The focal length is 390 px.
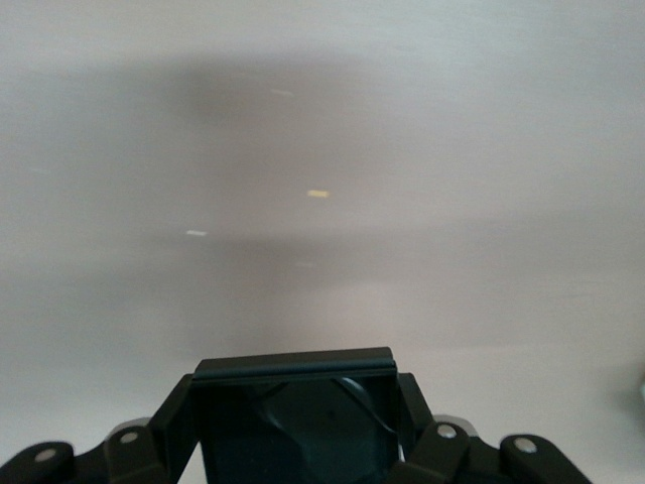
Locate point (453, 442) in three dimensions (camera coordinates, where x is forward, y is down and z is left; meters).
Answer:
(0.103, 0.053, -0.034)

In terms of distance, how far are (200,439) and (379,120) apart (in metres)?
0.178

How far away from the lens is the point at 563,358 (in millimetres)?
290

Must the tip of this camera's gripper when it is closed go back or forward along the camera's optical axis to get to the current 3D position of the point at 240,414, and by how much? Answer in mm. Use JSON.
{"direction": "back", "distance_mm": 29}

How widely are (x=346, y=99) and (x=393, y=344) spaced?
174mm

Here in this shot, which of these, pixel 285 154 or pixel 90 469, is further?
pixel 285 154

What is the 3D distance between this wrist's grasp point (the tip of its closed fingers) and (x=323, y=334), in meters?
0.120

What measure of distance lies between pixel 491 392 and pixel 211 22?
0.318 m

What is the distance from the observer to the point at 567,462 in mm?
94

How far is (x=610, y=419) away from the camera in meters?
0.317

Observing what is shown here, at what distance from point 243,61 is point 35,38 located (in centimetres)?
10.9

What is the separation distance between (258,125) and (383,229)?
0.323ft

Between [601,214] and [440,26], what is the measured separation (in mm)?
153

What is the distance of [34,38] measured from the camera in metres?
0.204

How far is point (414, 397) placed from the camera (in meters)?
0.130

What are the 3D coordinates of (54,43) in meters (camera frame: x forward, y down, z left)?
(0.205, -0.106, 0.143)

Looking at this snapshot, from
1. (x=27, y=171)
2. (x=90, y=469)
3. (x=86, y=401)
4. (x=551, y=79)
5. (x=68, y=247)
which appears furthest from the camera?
(x=86, y=401)

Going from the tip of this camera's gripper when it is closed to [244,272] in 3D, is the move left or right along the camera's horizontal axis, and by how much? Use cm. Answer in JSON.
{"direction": "left", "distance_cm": 4.3}

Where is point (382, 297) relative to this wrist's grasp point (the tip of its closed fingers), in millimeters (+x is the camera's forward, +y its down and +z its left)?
(106, -22, -50)

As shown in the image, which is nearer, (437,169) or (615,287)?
(437,169)

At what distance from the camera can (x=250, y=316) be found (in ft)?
0.909

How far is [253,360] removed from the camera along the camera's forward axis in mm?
143

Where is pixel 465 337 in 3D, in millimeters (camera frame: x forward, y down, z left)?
(283, 68, -102)

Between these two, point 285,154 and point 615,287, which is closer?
point 285,154

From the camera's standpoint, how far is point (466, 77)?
0.687ft

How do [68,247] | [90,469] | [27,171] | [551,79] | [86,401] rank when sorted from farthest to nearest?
[86,401] > [68,247] > [27,171] > [551,79] > [90,469]

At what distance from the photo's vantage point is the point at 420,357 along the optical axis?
0.291 m
